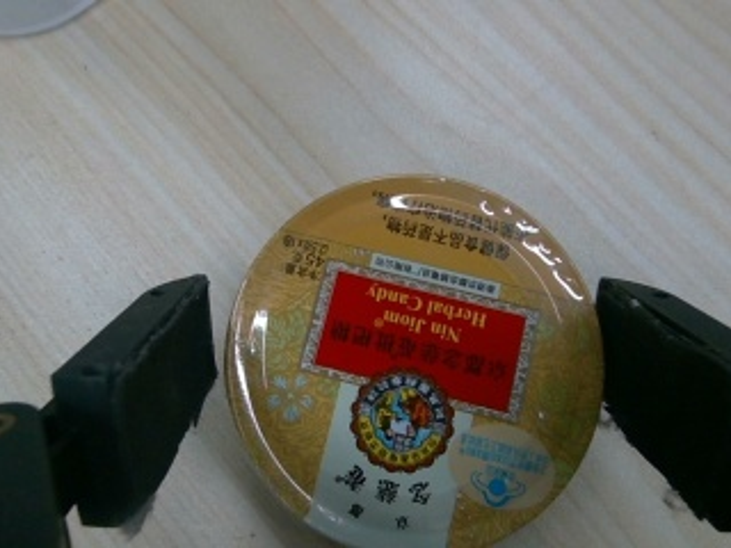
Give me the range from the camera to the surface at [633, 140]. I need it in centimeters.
approx. 12.3 centimeters
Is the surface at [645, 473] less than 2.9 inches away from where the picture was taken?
no
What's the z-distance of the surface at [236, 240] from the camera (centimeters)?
approx. 11.6 centimeters
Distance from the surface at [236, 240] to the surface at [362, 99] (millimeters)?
approx. 46 millimeters
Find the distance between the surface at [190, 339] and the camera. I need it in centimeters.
approx. 8.0 centimeters
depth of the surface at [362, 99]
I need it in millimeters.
approx. 122 millimeters
